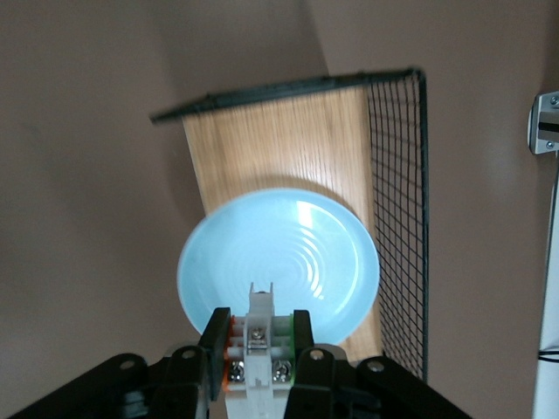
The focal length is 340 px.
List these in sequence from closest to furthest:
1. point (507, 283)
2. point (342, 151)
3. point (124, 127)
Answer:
1. point (342, 151)
2. point (124, 127)
3. point (507, 283)

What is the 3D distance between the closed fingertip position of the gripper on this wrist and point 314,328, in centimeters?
19.8

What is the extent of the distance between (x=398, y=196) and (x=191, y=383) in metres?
0.433

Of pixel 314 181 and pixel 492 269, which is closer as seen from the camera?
pixel 314 181

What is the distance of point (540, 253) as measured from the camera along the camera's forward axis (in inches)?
20.72

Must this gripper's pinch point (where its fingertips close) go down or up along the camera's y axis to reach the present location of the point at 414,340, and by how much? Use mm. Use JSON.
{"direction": "down", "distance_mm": 133}

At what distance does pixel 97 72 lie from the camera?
39.6 centimetres

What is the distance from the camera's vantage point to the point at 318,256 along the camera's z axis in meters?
0.322

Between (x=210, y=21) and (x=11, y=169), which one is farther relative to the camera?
(x=11, y=169)

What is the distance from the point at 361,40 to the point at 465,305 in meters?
0.439

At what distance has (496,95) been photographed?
0.439 m

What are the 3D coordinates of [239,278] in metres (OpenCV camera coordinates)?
(-0.041, 0.063, 0.325)

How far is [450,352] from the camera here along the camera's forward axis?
1.911 ft

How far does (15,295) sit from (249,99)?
472mm

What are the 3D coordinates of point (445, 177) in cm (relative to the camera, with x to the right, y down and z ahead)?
(23.0, -5.0, 47.3)

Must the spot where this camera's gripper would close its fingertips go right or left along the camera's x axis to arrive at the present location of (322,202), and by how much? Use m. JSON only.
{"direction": "right", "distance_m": 0.045}

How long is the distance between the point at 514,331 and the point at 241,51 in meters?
0.622

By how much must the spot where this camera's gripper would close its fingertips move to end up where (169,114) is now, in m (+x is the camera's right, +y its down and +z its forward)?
(-0.055, -0.120, 0.033)

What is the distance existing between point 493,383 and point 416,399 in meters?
0.682

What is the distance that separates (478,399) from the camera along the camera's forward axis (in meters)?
0.628

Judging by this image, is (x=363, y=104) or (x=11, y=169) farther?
(x=11, y=169)

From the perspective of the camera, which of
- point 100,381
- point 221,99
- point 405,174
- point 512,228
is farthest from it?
point 512,228

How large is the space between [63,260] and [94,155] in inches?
6.40

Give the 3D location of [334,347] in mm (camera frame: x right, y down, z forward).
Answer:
(21, 53, 132)

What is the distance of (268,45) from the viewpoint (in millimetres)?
401

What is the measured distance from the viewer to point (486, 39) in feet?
1.363

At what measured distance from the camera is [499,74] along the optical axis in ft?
1.414
